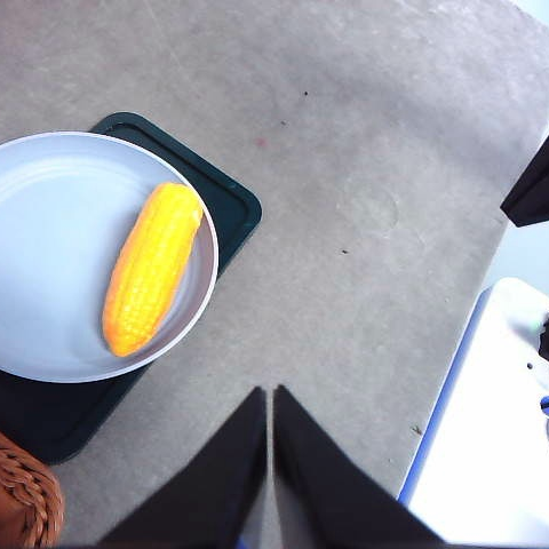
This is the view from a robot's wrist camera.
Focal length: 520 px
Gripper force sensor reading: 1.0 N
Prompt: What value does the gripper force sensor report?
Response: The gripper force sensor reports 1.0 N.

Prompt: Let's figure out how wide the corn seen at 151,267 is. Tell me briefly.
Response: Around 1.9 inches across.

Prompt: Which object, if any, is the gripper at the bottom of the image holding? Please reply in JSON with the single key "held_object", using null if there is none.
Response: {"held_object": null}

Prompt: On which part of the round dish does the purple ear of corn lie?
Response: The corn is yellow, not purple; it lies on the right side.

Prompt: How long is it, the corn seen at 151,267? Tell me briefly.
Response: Around 5.6 inches, longest side.

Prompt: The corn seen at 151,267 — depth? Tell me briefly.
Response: It's roughly 14.9 inches from the lens.

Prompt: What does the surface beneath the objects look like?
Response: A grey, concrete-like surface

